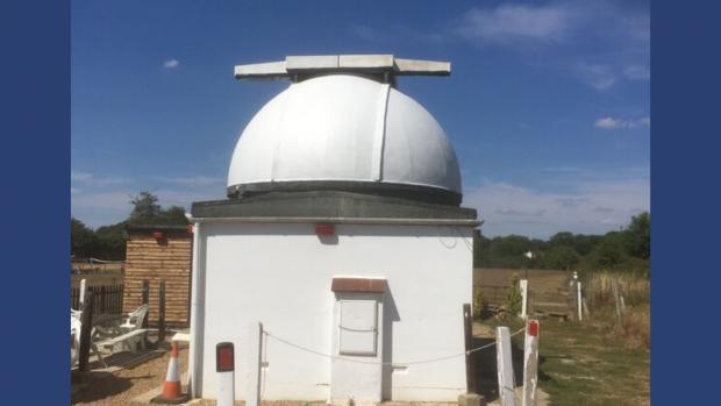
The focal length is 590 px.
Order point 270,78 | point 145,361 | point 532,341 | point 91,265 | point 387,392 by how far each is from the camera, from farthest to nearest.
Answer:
point 91,265
point 270,78
point 145,361
point 387,392
point 532,341

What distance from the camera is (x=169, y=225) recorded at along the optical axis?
15820mm

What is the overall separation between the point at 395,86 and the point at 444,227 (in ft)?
18.6

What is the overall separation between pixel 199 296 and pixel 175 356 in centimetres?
92

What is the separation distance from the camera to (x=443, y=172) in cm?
1147

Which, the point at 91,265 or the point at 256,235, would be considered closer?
the point at 256,235

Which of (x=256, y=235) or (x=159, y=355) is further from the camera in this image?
(x=159, y=355)

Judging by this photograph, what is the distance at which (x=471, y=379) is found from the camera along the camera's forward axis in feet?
27.3

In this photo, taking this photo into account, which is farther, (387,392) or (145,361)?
(145,361)

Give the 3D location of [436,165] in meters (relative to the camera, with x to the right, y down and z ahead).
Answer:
(1.45, -0.71, 11.30)

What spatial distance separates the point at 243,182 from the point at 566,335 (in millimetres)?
10429

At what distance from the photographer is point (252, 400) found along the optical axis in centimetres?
536

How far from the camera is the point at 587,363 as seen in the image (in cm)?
1208

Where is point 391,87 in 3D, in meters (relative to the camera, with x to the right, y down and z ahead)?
(0.65, -2.42, 12.47)

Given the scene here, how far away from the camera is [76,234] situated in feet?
126

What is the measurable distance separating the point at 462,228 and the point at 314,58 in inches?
240

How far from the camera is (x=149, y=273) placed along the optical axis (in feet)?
51.1

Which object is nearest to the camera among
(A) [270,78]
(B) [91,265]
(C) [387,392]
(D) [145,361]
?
(C) [387,392]

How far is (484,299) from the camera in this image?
21859mm

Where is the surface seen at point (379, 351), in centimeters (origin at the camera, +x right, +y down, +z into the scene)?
(27, 209, 830)

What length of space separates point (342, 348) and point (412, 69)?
739 cm

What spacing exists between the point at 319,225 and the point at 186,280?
311 inches

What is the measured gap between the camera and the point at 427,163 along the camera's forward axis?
1108 centimetres
